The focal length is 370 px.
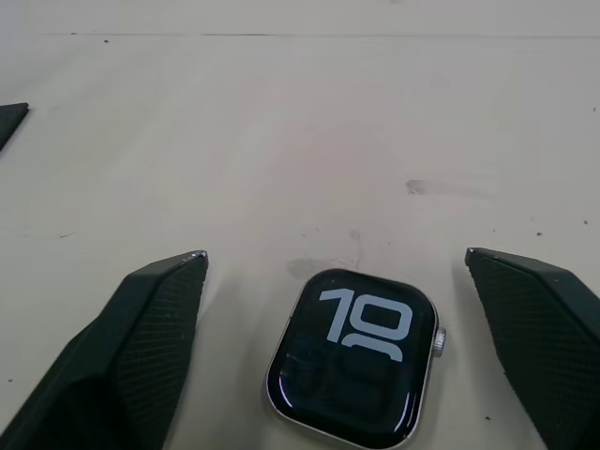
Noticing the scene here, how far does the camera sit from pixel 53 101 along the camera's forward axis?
203 mm

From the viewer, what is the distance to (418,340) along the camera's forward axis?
0.285ft

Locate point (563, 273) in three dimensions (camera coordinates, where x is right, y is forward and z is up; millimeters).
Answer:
(53, 73, -9)

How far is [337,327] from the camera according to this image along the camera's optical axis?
9.0cm

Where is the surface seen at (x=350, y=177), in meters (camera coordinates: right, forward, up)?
(0.019, 0.141, 0.019)

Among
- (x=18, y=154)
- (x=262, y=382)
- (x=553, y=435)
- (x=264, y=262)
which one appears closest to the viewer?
(x=553, y=435)

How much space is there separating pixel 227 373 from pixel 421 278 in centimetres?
5.9

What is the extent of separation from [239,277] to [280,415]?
0.136 feet

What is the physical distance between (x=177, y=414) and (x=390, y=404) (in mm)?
48

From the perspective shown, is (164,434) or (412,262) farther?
(412,262)

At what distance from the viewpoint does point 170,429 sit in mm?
83

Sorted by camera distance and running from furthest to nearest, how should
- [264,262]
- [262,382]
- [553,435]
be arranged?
[264,262] > [262,382] > [553,435]

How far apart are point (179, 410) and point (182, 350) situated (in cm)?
1.4

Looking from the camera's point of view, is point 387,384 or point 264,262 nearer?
point 387,384

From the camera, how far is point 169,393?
3.01 inches

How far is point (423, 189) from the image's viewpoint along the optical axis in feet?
0.438

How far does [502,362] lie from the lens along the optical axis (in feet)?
0.291

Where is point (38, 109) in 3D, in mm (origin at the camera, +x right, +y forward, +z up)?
(-141, 198, 64)

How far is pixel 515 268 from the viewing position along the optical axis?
0.081 m

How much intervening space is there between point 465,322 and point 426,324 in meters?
0.015

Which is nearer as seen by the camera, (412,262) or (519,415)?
(519,415)

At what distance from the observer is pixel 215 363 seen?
9.3cm
